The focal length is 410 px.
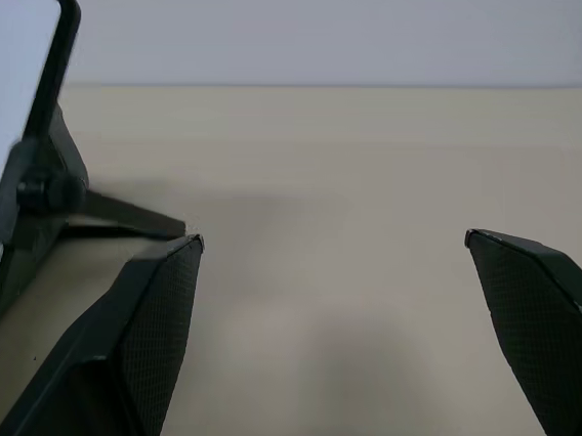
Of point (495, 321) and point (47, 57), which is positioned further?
point (47, 57)

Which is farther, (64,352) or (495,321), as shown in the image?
(495,321)

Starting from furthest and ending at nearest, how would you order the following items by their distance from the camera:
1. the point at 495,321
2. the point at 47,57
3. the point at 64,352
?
the point at 47,57 > the point at 495,321 > the point at 64,352

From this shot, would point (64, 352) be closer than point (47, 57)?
Yes

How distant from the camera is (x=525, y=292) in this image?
77 millimetres

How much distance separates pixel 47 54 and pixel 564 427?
17.3 cm

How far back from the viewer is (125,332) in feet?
0.202

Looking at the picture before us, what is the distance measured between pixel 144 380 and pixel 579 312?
7.2 centimetres

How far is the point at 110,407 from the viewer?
63mm

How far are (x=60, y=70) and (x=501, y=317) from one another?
0.152 m

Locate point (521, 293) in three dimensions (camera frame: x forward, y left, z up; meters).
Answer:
(0.079, -0.045, -0.015)

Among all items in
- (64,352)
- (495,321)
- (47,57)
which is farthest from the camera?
(47,57)

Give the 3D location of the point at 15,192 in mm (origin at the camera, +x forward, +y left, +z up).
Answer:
(120, 83, 8)

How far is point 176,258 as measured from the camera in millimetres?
84

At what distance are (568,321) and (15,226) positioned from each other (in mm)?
139

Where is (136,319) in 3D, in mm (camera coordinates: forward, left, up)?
(64, 24, -16)

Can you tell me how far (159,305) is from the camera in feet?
0.241

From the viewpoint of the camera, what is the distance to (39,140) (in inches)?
5.12

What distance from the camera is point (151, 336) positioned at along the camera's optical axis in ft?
0.231

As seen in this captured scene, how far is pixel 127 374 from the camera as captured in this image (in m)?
0.062

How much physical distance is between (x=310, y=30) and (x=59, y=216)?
1.002 ft

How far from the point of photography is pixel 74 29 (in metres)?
0.142
